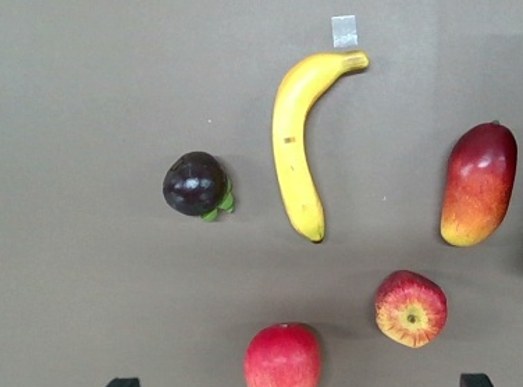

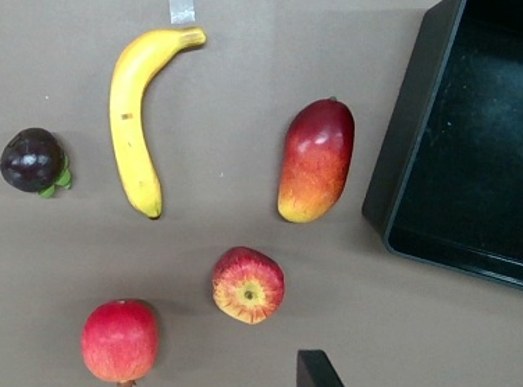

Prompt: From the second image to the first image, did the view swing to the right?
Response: no

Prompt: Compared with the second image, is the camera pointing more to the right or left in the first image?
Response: left

